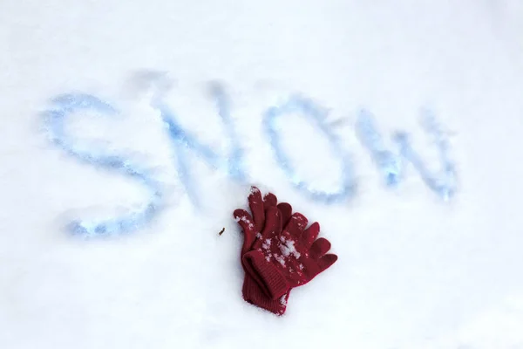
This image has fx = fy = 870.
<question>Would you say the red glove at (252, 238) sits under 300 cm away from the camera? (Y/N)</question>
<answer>Y</answer>
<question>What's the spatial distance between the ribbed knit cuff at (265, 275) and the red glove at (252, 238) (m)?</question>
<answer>Around 0.073 m.</answer>
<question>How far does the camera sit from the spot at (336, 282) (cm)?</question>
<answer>Its depth is about 154.5 cm.</answer>
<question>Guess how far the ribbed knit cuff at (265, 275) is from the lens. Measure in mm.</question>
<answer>Approximately 1448 mm.</answer>
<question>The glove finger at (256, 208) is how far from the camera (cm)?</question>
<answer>Close to 151.8 cm.</answer>
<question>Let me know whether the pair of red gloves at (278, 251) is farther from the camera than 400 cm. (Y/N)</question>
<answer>N</answer>
